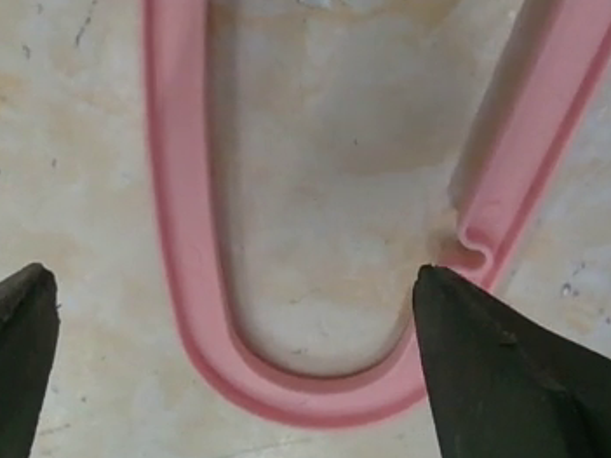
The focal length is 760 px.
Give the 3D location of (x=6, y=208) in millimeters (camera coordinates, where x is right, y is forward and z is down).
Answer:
(-83, 204, -6)

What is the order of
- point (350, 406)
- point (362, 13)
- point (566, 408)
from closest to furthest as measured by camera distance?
point (566, 408), point (362, 13), point (350, 406)

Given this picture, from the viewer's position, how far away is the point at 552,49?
0.17m

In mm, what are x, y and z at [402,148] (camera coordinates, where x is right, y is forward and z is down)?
(24, 188, -20)

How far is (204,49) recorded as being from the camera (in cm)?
17.7

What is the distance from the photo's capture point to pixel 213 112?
0.609ft

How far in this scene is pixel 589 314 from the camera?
0.21 meters

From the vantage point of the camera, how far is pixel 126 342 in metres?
0.22

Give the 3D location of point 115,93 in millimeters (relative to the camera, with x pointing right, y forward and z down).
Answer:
(-48, 186, -34)

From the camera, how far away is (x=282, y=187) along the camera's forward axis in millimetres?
195

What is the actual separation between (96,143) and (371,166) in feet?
0.23

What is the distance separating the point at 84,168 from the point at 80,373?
0.229ft

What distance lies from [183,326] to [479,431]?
0.12 m

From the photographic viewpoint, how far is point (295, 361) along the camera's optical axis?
222mm

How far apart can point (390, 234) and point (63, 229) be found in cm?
8.9

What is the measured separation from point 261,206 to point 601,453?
0.431ft

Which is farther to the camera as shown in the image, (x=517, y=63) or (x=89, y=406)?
(x=89, y=406)

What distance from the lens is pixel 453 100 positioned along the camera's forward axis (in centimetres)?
18.1

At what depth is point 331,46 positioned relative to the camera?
177mm

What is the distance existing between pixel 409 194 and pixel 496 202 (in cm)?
2.2

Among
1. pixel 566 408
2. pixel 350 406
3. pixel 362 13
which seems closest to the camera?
pixel 566 408

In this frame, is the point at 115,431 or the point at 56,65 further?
the point at 115,431
